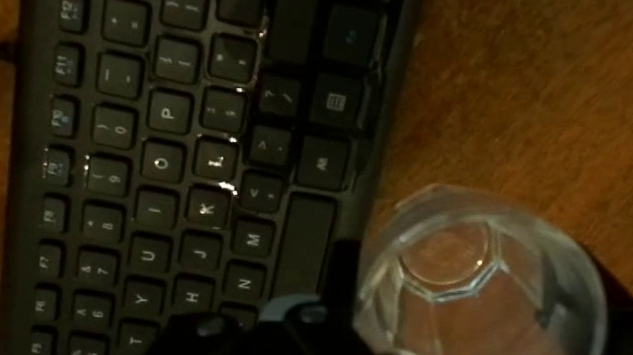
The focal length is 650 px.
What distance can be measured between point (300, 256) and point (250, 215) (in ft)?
0.087

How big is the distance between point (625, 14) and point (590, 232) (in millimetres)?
87

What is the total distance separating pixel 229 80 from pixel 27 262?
0.107 metres

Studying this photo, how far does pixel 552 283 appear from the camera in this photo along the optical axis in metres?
0.157

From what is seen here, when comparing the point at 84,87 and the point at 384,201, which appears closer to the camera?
the point at 84,87

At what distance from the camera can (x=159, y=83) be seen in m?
0.236

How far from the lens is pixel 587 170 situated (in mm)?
258

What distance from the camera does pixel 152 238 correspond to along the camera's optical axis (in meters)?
0.252

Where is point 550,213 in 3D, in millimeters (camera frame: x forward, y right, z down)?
(264, 96, 15)

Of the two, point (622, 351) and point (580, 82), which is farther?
point (580, 82)

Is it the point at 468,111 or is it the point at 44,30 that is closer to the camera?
the point at 44,30

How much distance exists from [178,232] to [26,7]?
0.095 meters

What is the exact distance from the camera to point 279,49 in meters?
0.233

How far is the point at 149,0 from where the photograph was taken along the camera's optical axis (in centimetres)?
22.9

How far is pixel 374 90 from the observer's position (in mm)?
236

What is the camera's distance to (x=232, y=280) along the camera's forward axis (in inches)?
10.19

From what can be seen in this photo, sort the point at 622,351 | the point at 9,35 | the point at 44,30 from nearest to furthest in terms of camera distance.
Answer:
1. the point at 622,351
2. the point at 44,30
3. the point at 9,35

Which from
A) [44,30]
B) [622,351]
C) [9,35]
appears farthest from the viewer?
[9,35]

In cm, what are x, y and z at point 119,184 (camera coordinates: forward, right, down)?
(24.6, -7.3, 0.3)

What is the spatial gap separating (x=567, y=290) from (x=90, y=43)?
6.92 inches

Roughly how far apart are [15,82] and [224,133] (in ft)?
0.249

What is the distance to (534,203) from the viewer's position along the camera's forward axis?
0.864ft

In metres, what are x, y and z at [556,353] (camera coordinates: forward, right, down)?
(0.154, 0.058, 0.042)
